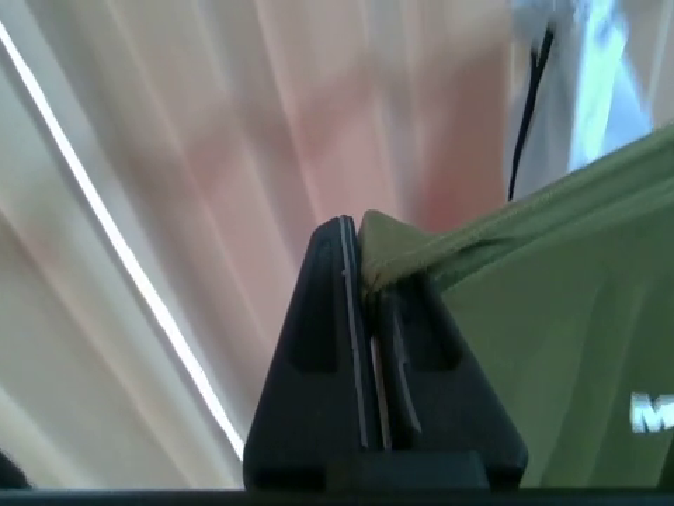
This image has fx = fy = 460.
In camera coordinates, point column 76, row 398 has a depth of 26 inches.
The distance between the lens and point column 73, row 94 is 19 inches.
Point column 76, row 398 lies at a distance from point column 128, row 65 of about 19 inches.
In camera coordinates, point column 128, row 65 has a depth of 20 inches.
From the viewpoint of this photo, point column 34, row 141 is 19 inches away.
